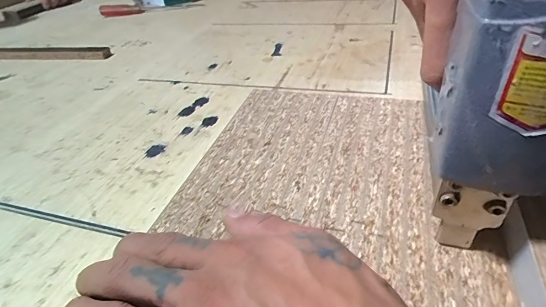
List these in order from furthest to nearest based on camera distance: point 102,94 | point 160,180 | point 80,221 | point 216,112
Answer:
point 102,94
point 216,112
point 160,180
point 80,221

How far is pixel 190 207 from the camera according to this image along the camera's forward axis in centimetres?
23.4

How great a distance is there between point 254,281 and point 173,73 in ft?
1.257

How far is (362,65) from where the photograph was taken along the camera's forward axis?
1.469 feet

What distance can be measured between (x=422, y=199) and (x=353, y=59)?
281 millimetres

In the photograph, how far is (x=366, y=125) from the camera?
11.72 inches

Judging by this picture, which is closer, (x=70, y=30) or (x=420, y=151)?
(x=420, y=151)

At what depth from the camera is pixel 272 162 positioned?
0.877 feet

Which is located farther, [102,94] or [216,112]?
[102,94]

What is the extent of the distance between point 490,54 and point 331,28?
480 millimetres

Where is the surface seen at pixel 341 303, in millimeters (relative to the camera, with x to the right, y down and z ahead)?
(24, 54, 132)

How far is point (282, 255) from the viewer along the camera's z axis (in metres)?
0.153

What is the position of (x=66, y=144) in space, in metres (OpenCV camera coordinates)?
(-0.203, -0.009, 0.341)

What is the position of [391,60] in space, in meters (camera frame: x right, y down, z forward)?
(0.146, -0.115, 0.451)

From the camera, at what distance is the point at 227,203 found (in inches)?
9.27

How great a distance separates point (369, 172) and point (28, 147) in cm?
32.0

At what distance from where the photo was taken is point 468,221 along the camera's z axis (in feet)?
0.596

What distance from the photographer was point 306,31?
567mm

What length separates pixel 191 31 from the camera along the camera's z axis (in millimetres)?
622

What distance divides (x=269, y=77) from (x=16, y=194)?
28.7 centimetres

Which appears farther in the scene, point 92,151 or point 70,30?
point 70,30

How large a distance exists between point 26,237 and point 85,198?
0.155ft

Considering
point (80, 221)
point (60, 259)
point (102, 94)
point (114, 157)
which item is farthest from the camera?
point (102, 94)
